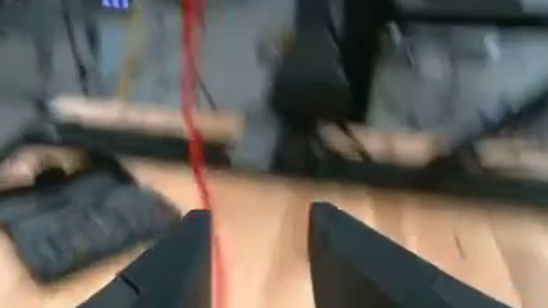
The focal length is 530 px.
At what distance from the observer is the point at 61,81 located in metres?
2.97

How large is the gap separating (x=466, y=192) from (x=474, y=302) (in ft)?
2.00

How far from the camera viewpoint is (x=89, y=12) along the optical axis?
3191 mm

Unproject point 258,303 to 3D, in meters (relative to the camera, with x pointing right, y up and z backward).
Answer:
(-0.015, -0.130, -0.467)

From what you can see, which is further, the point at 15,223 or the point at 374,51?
the point at 374,51

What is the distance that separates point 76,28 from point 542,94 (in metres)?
3.10

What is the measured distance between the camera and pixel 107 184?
0.61 meters

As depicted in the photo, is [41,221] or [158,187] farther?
[158,187]

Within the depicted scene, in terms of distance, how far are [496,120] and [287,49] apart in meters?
0.24

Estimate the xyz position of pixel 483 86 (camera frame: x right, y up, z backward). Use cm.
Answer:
(116.6, 38.8, -315.3)

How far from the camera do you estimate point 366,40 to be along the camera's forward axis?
1.00m

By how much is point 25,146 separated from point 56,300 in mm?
307

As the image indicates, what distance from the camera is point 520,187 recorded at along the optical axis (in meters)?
0.67

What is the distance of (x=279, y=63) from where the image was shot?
610 mm

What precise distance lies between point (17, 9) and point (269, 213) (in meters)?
2.92

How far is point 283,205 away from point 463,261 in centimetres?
19.3

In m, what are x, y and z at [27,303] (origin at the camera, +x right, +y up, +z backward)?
(-0.212, -0.129, -0.436)

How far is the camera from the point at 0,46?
11.939 feet

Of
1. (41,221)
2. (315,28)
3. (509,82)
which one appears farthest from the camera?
(509,82)

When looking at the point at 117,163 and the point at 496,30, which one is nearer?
the point at 117,163

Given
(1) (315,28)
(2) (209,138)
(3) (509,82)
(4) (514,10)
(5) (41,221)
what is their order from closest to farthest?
(5) (41,221) → (1) (315,28) → (2) (209,138) → (4) (514,10) → (3) (509,82)

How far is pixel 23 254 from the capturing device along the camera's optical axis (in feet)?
1.53

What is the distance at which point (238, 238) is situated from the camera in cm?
55.0
